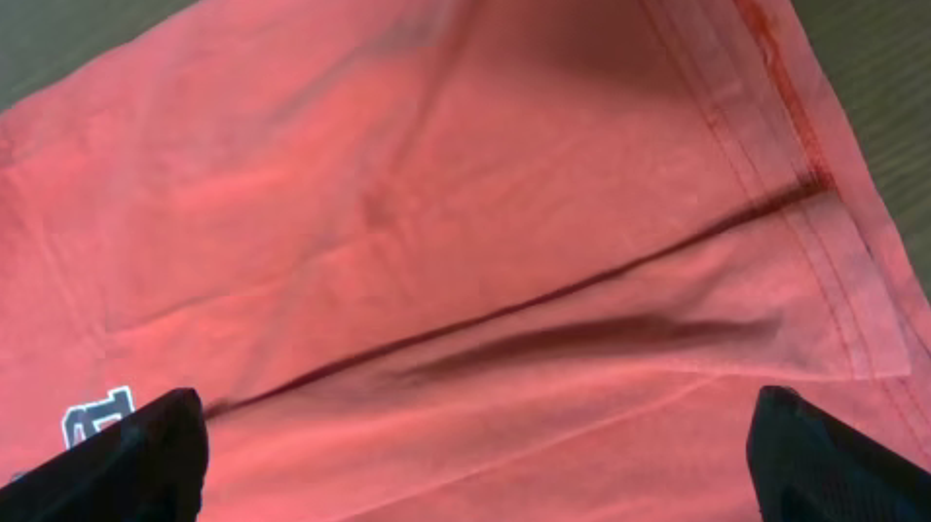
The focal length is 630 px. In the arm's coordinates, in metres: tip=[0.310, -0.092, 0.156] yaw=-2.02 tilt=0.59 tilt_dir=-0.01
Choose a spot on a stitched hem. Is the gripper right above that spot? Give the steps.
Stitched hem: pixel (772, 74)
Going straight down, the gripper lands at: (588, 337)
Gap right in the image ≈ 0.072 m
Gap up in the image ≈ 0.102 m
Image right, in the arm's axes = (cos(yaw), sin(yaw)) = (cos(-2.02), sin(-2.02)) = (-0.434, -0.901)
Image up, in the arm's axes = (-sin(yaw), cos(yaw)) = (0.901, -0.434)
Move = gap right · image right + gap up · image up = 0.072 · (-0.434, -0.901) + 0.102 · (0.901, -0.434) = (0.061, -0.109) m
Goal = tip + move = (0.310, -0.092) + (0.061, -0.109) = (0.371, -0.201) m
Length of the move = √(0.061² + (-0.109)²) = 0.125 m
Lined up (within 0.02 m)? 0.125 ≥ 0.02, so no
